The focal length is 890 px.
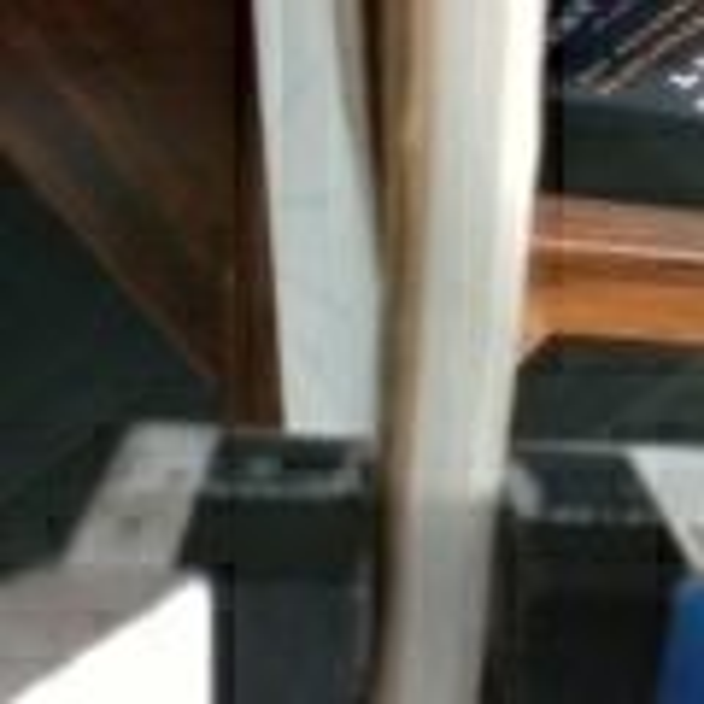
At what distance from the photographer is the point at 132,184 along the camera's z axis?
0.345m

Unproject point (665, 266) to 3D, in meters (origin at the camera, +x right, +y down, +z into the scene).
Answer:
(0.077, -0.031, 0.243)

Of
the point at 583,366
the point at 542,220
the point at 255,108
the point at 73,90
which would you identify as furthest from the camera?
the point at 583,366

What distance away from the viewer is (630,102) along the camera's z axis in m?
0.399

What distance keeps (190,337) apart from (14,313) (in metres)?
0.300

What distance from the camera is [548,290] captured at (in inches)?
11.32

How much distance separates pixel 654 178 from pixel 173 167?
12.65 inches

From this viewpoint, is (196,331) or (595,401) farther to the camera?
(595,401)

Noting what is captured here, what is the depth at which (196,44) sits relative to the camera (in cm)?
35.5

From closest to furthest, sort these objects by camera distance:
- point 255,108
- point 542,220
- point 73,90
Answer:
point 542,220
point 255,108
point 73,90

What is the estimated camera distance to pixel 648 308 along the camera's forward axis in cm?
31.4

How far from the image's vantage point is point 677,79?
1.232ft

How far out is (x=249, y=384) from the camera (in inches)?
10.27

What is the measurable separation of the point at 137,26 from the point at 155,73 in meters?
0.019

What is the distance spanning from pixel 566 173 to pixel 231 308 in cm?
30.3

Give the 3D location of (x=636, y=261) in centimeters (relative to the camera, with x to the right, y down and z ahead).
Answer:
(6.8, -3.2, 23.7)

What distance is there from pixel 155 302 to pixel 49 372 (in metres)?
0.294

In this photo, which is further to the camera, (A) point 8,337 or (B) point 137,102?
(A) point 8,337

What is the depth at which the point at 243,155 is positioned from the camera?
31.3 centimetres

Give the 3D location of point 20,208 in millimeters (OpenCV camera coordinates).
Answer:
(-232, -111, 579)

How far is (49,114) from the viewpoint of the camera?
0.341 m

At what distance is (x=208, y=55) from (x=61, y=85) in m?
0.057

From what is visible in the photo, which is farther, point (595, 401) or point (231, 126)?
point (595, 401)
